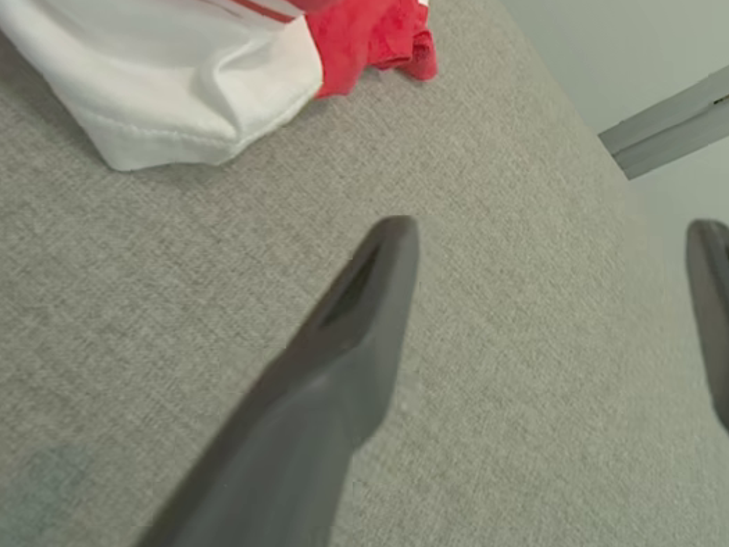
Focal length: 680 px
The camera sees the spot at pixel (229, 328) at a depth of 7.6 inches.
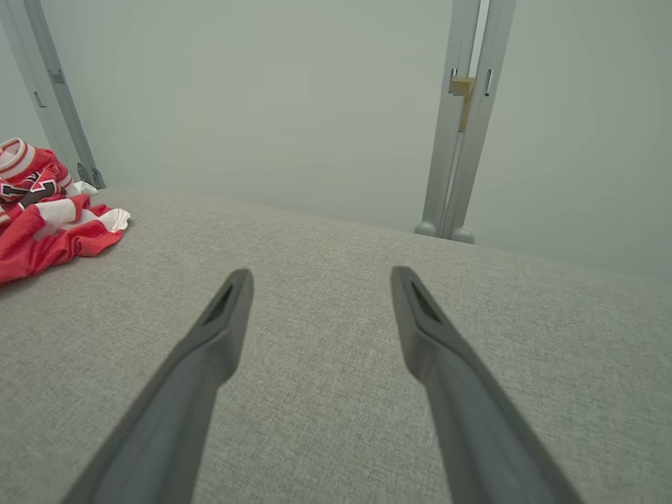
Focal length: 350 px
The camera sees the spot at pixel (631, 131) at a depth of 19.3 inches.
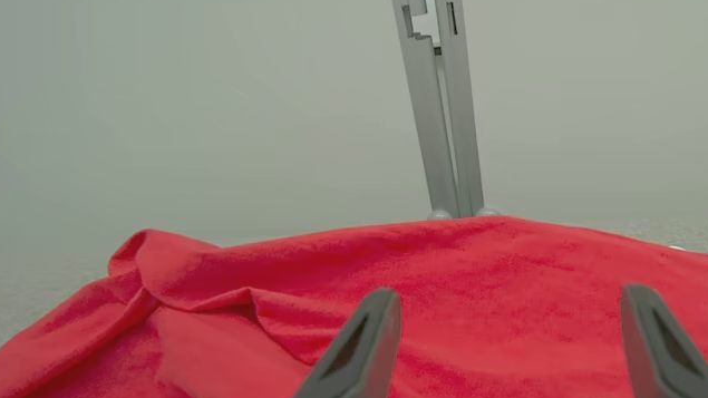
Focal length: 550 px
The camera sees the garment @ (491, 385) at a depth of 9.4 inches.
